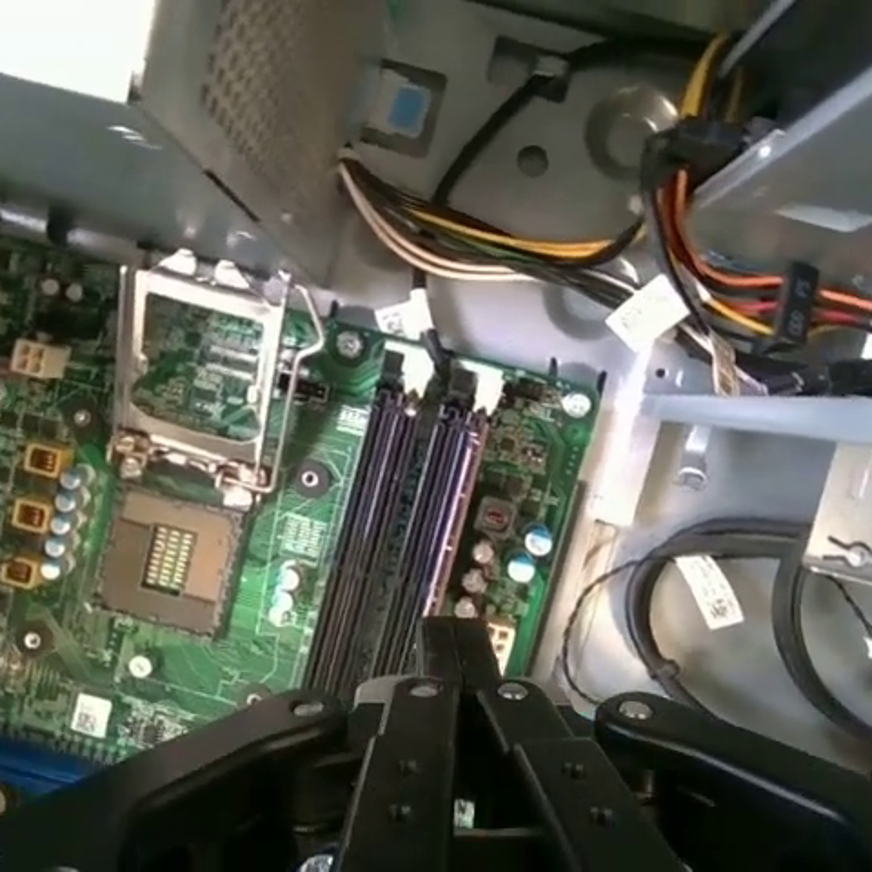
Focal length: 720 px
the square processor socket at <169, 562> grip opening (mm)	41
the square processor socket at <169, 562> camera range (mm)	229
